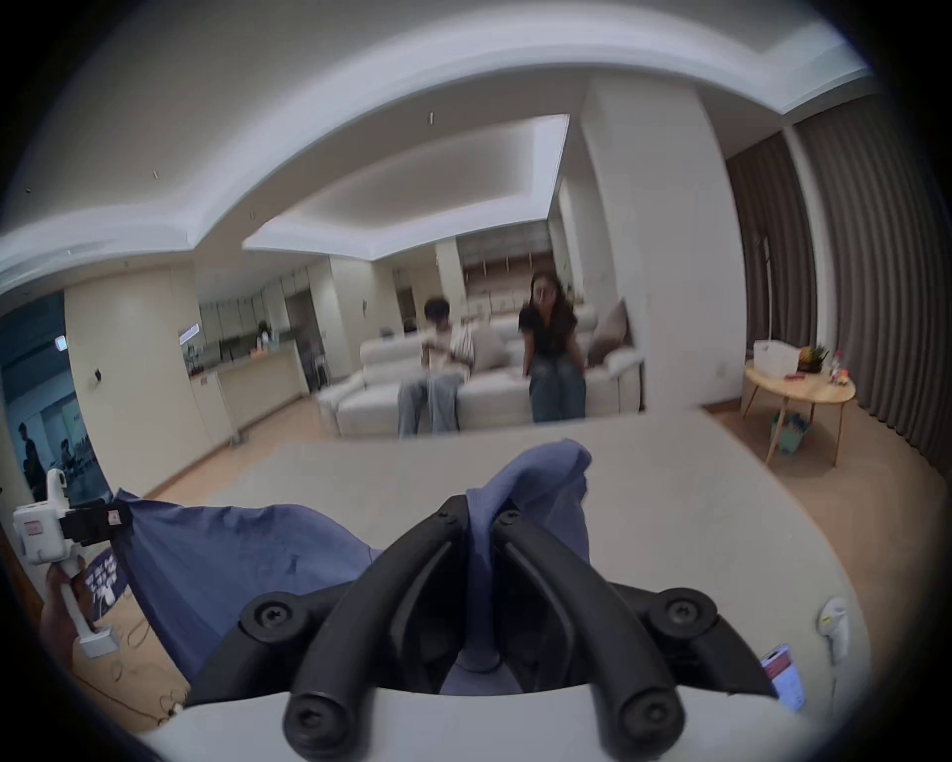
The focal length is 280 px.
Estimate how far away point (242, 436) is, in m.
2.722
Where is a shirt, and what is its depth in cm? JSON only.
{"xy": [550, 337], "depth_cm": 185.6}
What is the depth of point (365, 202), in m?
3.247
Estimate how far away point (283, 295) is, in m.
4.860
